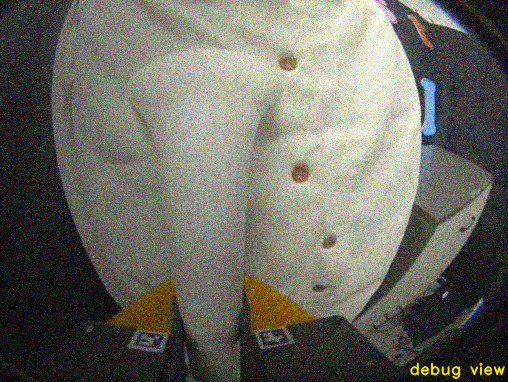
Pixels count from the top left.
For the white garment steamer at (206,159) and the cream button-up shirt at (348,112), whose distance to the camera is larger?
The cream button-up shirt
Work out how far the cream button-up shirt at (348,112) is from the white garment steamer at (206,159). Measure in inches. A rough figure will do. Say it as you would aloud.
Five inches
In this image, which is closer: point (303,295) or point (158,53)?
Point (158,53)
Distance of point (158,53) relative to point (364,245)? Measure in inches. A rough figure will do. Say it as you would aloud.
Eleven inches
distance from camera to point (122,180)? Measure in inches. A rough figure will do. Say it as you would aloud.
Six inches
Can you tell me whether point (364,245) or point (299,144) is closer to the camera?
Point (299,144)
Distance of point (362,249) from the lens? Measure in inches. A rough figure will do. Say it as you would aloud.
Nine inches
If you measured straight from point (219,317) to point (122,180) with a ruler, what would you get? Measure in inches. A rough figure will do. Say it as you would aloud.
Five inches
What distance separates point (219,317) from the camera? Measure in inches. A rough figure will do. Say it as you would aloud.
Four inches
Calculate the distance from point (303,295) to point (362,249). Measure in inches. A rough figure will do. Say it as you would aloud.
Four inches
